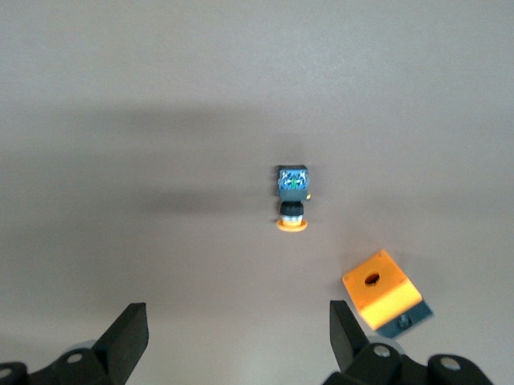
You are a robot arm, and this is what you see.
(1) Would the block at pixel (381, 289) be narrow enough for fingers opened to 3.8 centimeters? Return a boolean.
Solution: false
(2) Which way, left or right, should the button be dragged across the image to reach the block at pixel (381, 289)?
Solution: right
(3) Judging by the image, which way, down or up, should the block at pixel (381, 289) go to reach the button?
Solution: up
